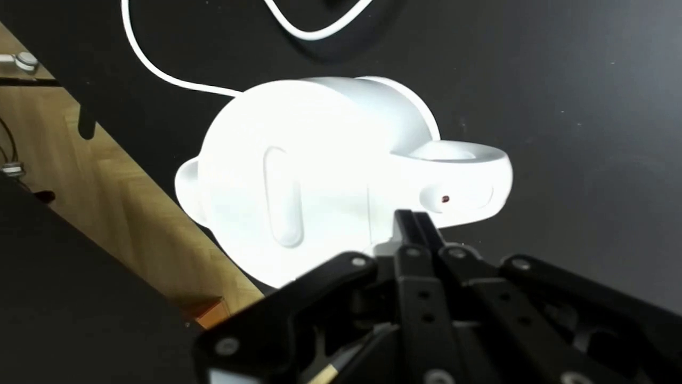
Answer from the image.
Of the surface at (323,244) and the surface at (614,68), the surface at (614,68) is lower.
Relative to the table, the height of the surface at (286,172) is 0.178 m.
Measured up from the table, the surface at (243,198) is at 0.179 m.
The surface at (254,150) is 0.177 m above the table.
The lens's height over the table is 0.366 m.
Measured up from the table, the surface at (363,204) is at 0.181 m.
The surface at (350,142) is 0.177 m above the table.
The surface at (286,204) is 0.180 m above the table.
